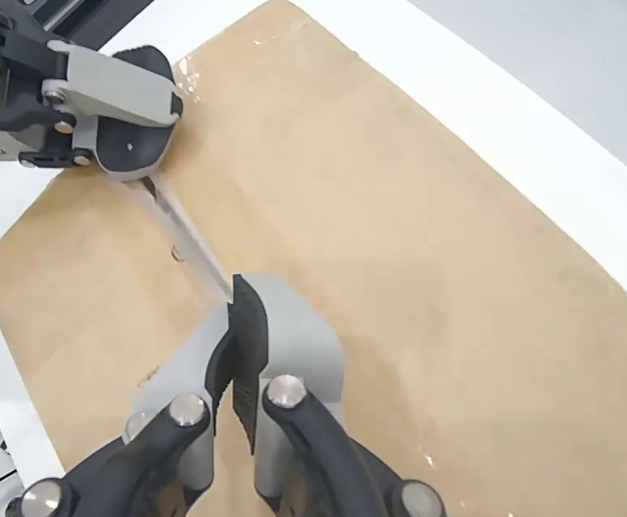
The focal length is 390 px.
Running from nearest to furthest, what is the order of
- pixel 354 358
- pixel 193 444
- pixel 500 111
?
pixel 193 444, pixel 354 358, pixel 500 111

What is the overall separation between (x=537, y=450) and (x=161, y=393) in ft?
0.417

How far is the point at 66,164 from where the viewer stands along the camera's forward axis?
17.8 centimetres

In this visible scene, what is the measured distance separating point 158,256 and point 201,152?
2.14 inches

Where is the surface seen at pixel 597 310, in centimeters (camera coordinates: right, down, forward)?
(10.5, 2.0, 15.7)

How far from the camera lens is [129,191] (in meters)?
0.186

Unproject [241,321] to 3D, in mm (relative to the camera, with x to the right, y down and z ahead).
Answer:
(-19, 18, 101)

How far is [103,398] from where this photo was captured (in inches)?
6.60

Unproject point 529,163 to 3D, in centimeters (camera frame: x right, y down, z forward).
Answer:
(17.4, -7.5, 34.5)

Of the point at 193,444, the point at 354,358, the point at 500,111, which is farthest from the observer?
the point at 500,111

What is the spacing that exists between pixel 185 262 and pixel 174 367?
0.091 m

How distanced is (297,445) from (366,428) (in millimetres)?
79

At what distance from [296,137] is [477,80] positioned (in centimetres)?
26.7

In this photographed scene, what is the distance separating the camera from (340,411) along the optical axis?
87 mm

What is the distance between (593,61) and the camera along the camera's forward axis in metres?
1.034

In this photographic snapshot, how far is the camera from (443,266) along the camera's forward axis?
0.529ft

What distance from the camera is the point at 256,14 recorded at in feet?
0.703

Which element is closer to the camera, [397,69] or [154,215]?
[154,215]

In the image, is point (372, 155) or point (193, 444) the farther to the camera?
point (372, 155)

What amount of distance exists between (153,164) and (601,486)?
21.0 cm

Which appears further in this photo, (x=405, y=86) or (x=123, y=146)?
(x=405, y=86)

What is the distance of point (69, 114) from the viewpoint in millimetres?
153

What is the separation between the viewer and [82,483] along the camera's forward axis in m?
0.065
